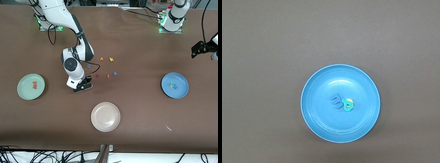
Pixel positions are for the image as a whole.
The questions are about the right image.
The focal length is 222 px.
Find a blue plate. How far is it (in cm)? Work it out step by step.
Pixel: (316, 125)
Edges: (301, 103), (380, 103)
Size in pixels = 380 - 301 = 79 px
Actual size ≈ 19.8 cm
Distance = focal length × actual size / size in pixels = 222 × 19.8 / 79 = 55.6 cm
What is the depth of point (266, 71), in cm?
56.0
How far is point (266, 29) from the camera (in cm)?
55.1
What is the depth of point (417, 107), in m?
0.580
